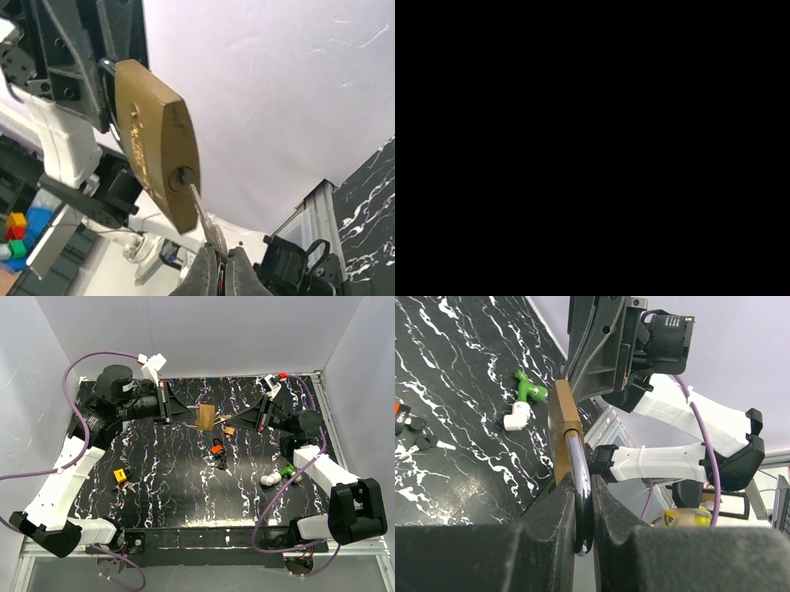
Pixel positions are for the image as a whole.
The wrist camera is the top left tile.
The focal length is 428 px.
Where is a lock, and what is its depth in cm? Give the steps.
Pixel: (154, 145)
Endpoints: (139, 64), (181, 233)
Apparent span = √((181 − 139)² + (233 − 64)²) = 174 px
Real span ≈ 7.8 cm
Distance = focal length × real span ÷ apparent span = 428 × 7.8 ÷ 174 = 19.2 cm
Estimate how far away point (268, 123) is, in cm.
84.3
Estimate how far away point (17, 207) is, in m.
3.288
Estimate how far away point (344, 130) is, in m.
0.835
